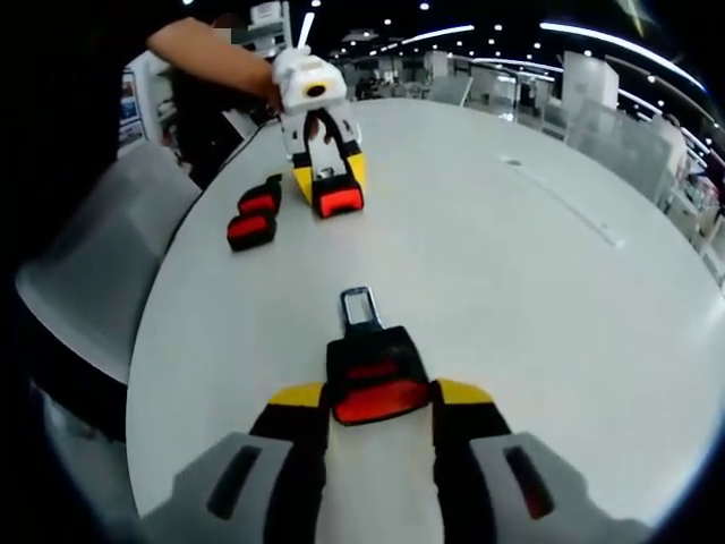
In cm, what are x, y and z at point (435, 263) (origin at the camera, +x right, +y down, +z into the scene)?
(5.6, -1.2, 19.7)

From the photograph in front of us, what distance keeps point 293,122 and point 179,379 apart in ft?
0.963

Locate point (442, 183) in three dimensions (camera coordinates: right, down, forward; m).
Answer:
(0.100, -0.129, 0.298)

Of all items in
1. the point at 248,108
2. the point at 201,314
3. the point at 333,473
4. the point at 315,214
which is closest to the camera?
the point at 333,473

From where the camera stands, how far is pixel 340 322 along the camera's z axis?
16.5 centimetres

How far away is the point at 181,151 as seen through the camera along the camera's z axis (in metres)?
0.868

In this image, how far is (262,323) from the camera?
16.8 cm

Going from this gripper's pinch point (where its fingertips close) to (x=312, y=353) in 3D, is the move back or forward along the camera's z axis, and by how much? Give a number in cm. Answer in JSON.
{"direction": "forward", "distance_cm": 2.4}

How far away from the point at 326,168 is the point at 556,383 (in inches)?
15.82

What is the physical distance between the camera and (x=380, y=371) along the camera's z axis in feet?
0.356

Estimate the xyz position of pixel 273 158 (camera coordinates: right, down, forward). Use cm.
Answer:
(-22.1, -27.7, 47.2)

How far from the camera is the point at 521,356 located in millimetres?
133

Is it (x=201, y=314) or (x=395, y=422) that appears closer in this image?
(x=395, y=422)

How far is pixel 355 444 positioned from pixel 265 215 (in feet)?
0.700

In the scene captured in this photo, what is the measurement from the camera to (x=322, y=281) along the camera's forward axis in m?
0.193

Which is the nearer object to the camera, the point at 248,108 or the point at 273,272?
the point at 273,272

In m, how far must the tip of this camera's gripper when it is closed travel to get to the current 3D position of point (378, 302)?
0.066

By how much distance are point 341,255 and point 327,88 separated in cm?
19.0

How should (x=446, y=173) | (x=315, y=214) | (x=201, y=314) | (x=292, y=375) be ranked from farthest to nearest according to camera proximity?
(x=446, y=173) > (x=315, y=214) > (x=201, y=314) > (x=292, y=375)

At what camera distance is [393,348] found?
0.118m

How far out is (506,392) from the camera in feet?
0.388

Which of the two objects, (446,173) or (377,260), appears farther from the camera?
(446,173)

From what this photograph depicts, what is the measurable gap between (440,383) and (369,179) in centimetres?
29.1

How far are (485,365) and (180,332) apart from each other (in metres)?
0.246

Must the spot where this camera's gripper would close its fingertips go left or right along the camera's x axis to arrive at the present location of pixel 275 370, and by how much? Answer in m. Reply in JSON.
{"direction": "left", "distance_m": 0.066}

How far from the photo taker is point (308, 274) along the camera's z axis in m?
0.199

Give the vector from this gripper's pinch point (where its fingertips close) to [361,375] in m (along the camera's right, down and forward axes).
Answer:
(-0.008, -0.015, -0.018)
